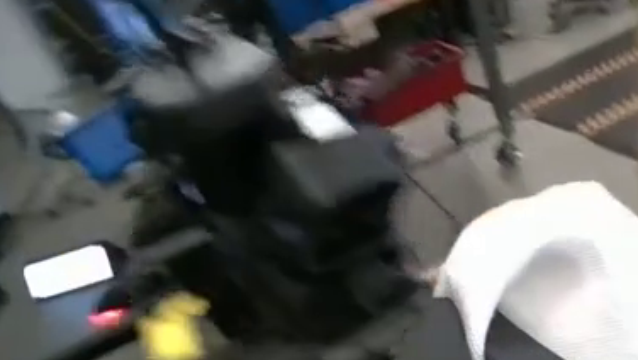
Of the spot at (111, 140) and the spot at (31, 355), the one in front from the camera's view is the spot at (31, 355).
Of the spot at (124, 359) and the spot at (445, 206), the one in front from the camera's view is the spot at (124, 359).
Of the spot at (423, 163) and the spot at (394, 0), the one in front from the camera's view is the spot at (394, 0).
Relative to the camera, the spot at (533, 150) sits at a depth of 2.94 metres.
Measured in 3D, the distance from the spot at (394, 0) to the spot at (124, 359) is 2.16 metres.
The straight-line distance between the spot at (445, 206) and the spot at (31, 355) is 2.10 metres.
The straight-line distance between the spot at (111, 140) and the spot at (423, 163) is 1.70 metres.
